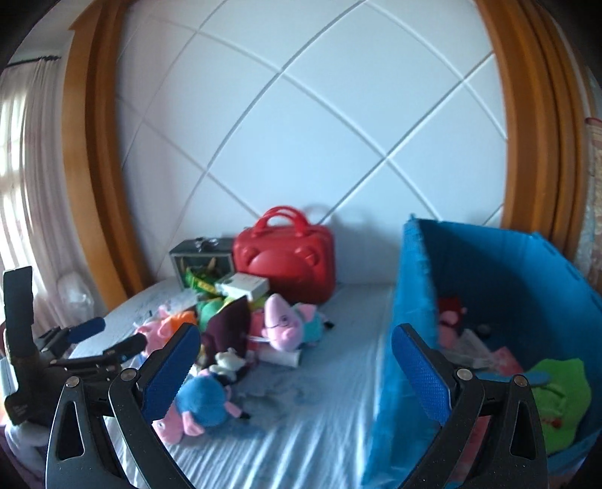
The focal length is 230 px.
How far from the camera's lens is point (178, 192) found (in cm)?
78.3

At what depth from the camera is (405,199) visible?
0.66 m

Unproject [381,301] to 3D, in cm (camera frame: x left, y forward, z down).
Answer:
(-27.2, 70.1, 14.2)

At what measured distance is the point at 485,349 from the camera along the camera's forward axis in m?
0.32

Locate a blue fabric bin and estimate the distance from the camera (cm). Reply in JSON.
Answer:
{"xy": [489, 286], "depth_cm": 47.3}

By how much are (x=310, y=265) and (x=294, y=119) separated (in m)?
0.44

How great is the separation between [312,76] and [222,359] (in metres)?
0.79

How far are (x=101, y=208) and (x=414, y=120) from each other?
4.064 feet

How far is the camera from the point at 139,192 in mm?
808

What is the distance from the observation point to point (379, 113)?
56.0 centimetres

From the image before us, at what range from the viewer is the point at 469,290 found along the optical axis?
0.50 m

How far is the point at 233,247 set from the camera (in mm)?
746

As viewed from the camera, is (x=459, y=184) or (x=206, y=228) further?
(x=206, y=228)

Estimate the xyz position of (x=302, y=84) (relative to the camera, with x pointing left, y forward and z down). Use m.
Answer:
(-0.017, 0.558, -0.520)

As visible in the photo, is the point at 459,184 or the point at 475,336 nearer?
the point at 475,336

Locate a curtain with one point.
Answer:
(23,169)

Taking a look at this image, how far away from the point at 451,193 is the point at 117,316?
128.7 cm

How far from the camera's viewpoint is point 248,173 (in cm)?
71.4

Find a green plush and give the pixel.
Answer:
(557, 399)
